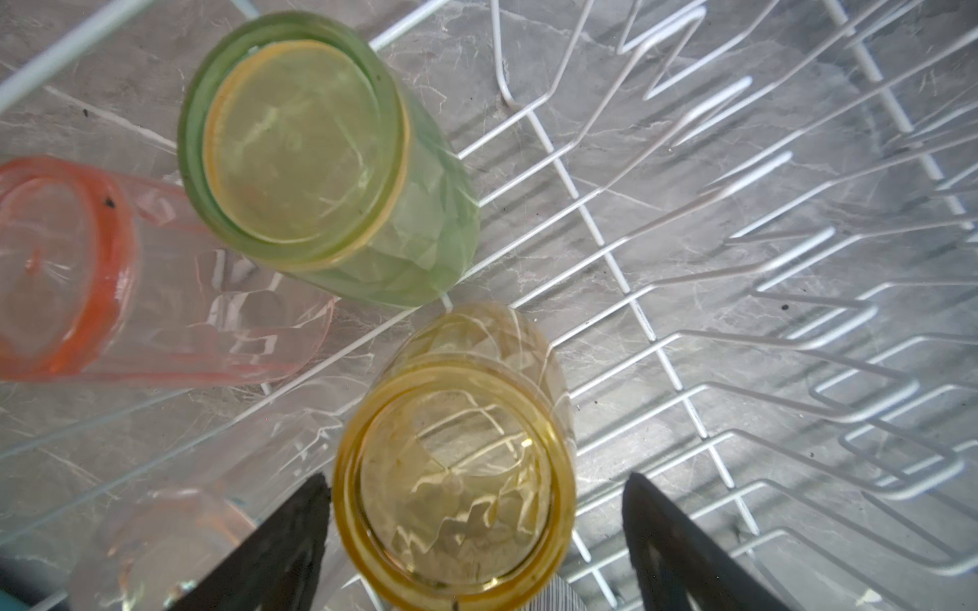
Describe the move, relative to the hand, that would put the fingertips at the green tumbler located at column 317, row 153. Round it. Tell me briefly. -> 2 in to the left, 3 in up and 1 in forward to get there.
